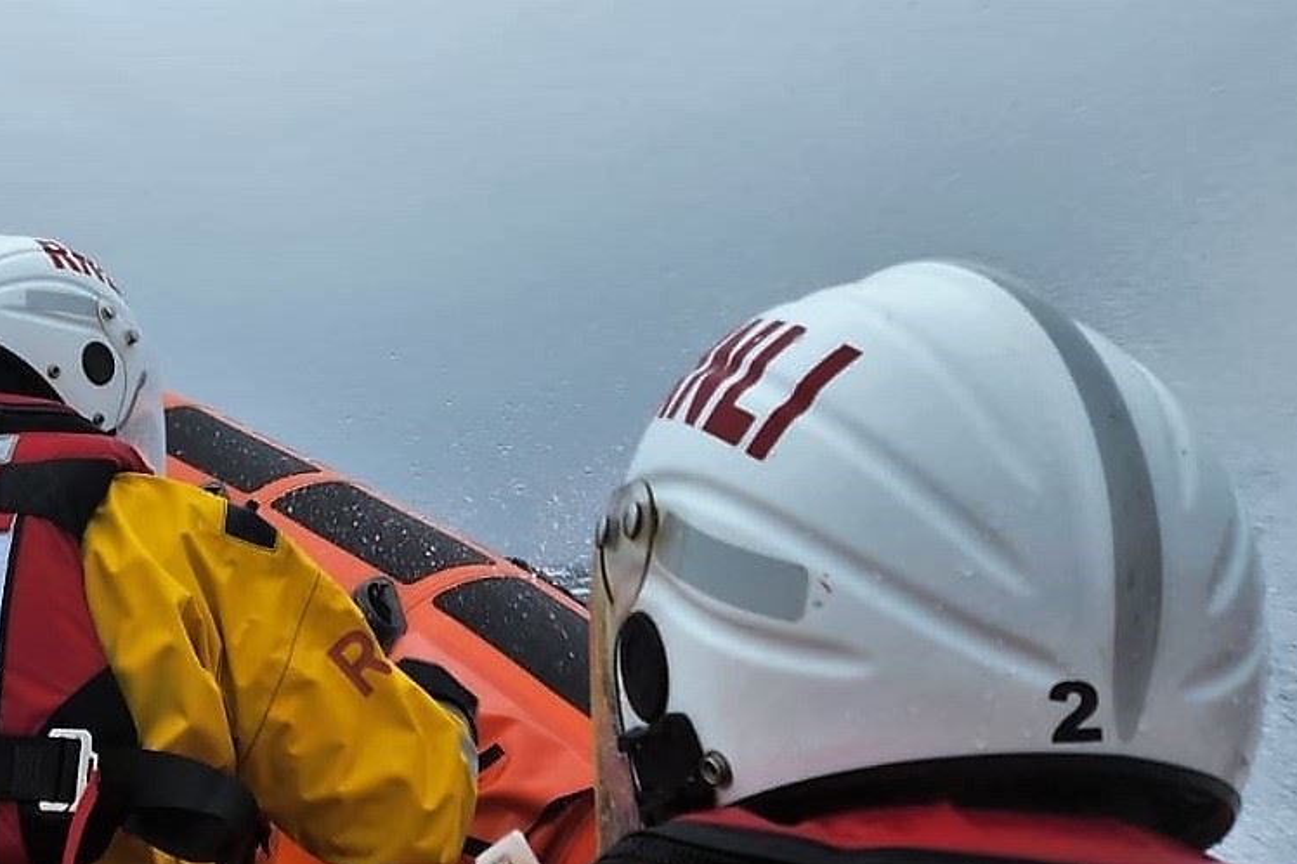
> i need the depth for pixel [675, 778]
1.115m.
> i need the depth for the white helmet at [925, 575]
1.029m.
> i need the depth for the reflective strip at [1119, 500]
1.027m.
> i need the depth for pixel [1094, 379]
1.061m.
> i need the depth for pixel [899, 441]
1.045m.
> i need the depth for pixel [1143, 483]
1.036m.
